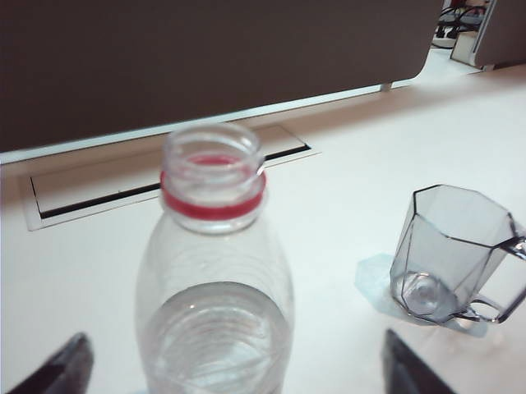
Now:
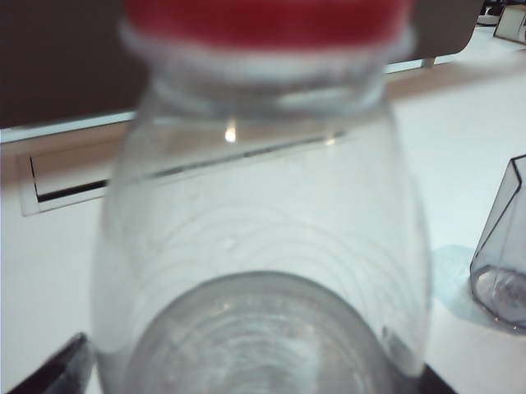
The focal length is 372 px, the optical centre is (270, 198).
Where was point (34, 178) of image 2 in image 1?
[36, 196]
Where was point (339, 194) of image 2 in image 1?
[297, 212]
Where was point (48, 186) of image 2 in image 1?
[50, 204]
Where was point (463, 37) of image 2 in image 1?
[416, 64]
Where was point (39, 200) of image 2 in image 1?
[43, 217]
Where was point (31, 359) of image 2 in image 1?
[47, 347]
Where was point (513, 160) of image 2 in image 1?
[415, 193]
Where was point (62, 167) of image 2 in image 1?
[60, 186]
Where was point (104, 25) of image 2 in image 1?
[97, 63]
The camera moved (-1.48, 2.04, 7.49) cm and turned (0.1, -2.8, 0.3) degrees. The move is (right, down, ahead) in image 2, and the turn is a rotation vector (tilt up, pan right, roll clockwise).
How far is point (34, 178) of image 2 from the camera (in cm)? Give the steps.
Match in image 1: (36, 196)
Lens distortion: small
With the camera's turn undone = (36, 196) rotated by (-0.1, 2.8, -0.3) degrees = (61, 198)
Disparity in x = 61 - 34 = 27 px
Pixels from centre = 61 - 270 = -209 px
Depth = (focal length * move right - pixels from centre * move ahead) / disparity = (372 * (-1.48) - (-209) * 7.49) / 27 = (-550.56 - (-1565.41)) / 27 = 1014.85 / 27 = 37.6 cm
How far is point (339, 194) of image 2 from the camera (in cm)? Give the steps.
Match in image 1: (297, 212)
Lens distortion: small
With the camera's turn undone = (297, 212) rotated by (-0.1, 2.8, -0.3) degrees = (315, 213)
Disparity in x = 315 - 339 = -24 px
Pixels from centre = 315 - 270 = 45 px
Depth = (focal length * move right - pixels from centre * move ahead) / disparity = (372 * (-1.48) - 45 * 7.49) / (-24) = (-550.56 - 337.05) / (-24) = -887.61 / (-24) = 37.0 cm
